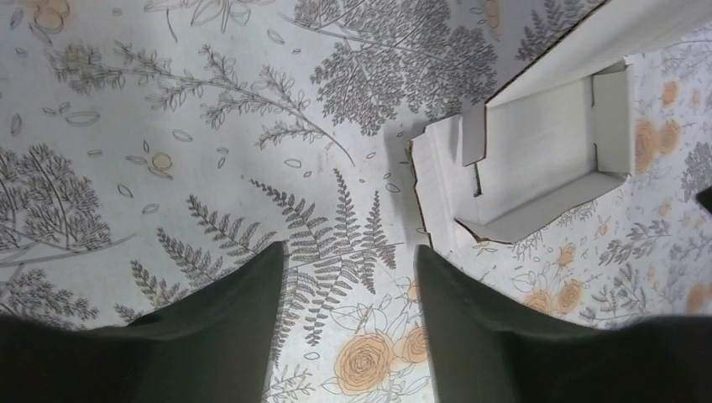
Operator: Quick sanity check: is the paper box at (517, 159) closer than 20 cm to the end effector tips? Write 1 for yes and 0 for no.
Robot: 1
